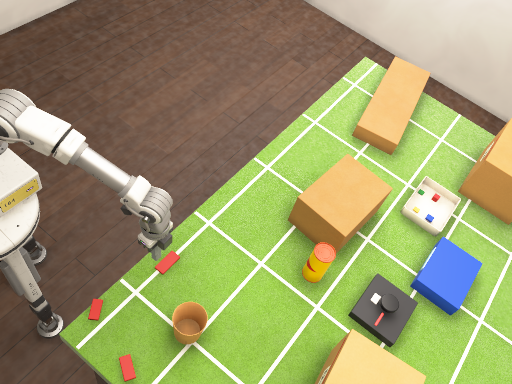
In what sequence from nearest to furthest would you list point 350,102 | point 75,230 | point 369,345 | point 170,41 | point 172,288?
point 369,345 < point 172,288 < point 350,102 < point 75,230 < point 170,41

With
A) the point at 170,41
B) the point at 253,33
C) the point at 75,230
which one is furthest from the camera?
the point at 253,33

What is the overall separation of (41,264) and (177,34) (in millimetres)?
1693

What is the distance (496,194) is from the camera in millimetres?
1642

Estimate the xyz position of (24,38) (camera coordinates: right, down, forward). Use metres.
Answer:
(-1.323, -0.877, 2.801)

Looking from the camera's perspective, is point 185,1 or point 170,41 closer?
point 170,41

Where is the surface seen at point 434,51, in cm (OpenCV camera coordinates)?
(115.6, -91.0, 317.4)

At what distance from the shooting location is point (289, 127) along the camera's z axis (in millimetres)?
1765

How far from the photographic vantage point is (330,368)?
1.14 m

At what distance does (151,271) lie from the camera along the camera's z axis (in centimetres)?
134.8

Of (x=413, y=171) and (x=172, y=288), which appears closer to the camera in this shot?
(x=172, y=288)

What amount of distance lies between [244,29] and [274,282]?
2.26 m

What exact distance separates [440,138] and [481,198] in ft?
0.99

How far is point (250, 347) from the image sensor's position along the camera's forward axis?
1276mm

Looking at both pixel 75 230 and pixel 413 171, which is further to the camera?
pixel 75 230

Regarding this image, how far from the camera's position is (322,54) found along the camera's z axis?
3.22m

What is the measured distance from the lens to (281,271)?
55.97 inches

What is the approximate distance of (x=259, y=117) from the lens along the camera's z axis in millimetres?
2781

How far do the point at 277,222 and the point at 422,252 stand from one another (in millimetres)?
473

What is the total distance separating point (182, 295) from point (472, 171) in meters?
1.10

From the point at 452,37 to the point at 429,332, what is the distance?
226.1 cm

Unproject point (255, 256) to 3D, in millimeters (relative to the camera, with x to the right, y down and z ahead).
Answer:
(-1, 189, 1435)

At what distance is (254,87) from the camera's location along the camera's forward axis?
2.92 meters
